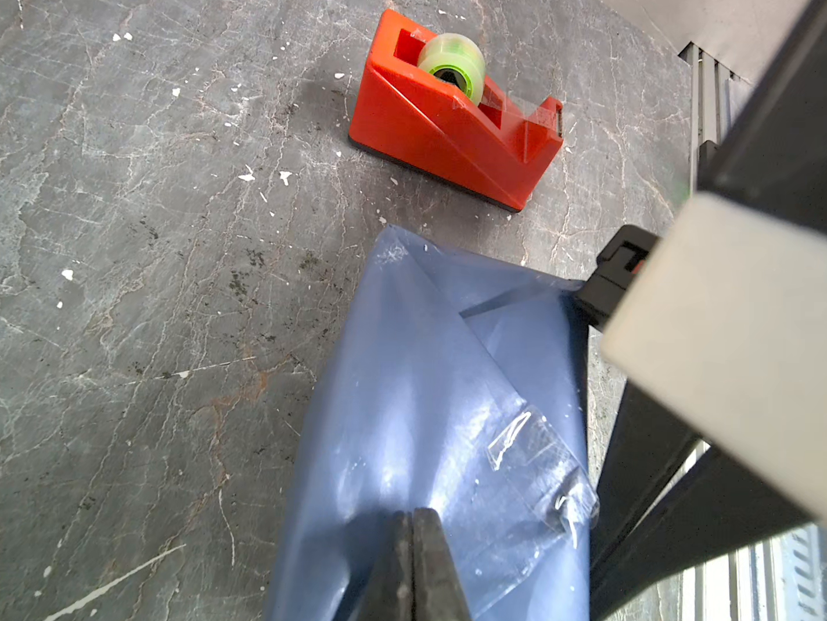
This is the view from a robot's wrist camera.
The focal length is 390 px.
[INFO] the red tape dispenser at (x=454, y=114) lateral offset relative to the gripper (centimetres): right by 2.8
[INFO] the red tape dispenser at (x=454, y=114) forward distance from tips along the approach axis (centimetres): 23.4
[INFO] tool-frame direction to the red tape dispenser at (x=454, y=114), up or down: up
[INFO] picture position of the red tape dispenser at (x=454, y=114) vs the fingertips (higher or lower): higher
